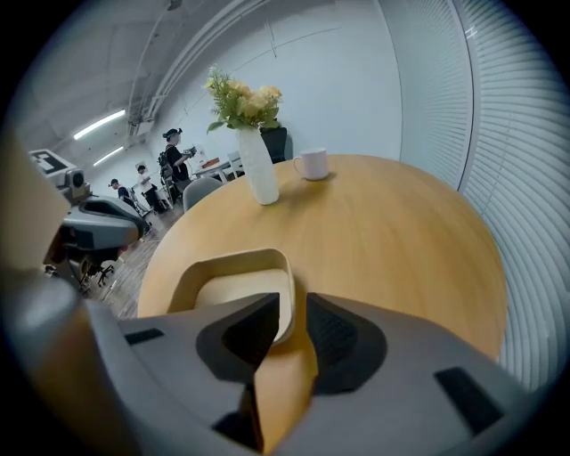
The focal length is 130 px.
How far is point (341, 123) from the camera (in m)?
1.349
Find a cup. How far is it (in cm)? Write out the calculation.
Position in the image: (312, 164)
Edge pixels: (301, 166), (328, 163)
Size in pixels = sqrt((328 - 301)^2 + (166 - 163)^2) = 27 px
Real size: about 8.7 cm
Depth = focal length * real size / size in pixels = 130 * 8.7 / 27 = 41.9 cm
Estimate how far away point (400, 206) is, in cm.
25.2
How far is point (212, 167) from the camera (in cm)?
173.1
